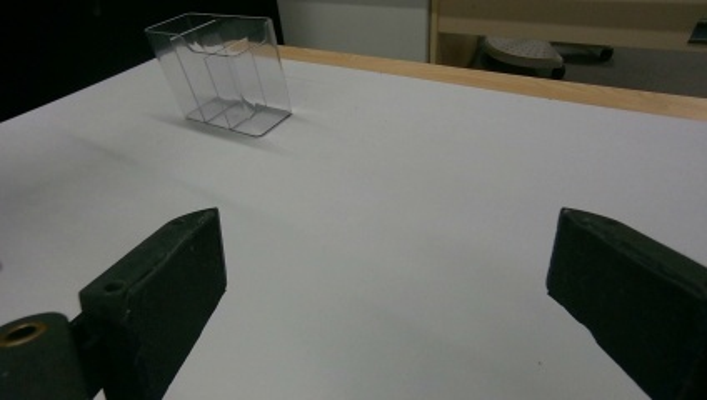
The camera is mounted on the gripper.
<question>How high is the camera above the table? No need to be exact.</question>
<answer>8 inches</answer>
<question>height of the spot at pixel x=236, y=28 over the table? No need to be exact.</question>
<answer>4 inches</answer>
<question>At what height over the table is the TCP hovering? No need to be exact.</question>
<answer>4 inches</answer>
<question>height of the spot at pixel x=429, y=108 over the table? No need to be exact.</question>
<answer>0 inches</answer>
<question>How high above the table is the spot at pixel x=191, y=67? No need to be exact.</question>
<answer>3 inches</answer>
